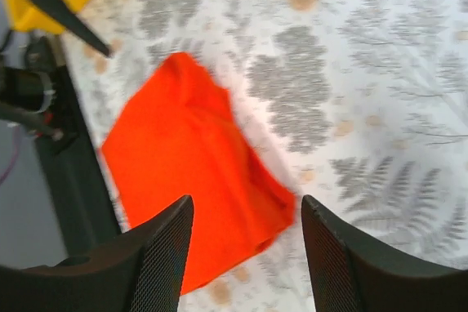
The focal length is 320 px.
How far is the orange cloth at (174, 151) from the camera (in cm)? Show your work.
True size ≈ 21.7 cm
Edge pixels: (137, 92), (243, 260)
Size in pixels = √((243 − 137)² + (260 − 92)²) = 199 px
Depth = focal length × true size / size in pixels = 320 × 21.7 / 199 = 34.9 cm
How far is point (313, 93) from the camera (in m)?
0.318
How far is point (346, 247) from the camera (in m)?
0.086
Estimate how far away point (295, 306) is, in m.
0.324
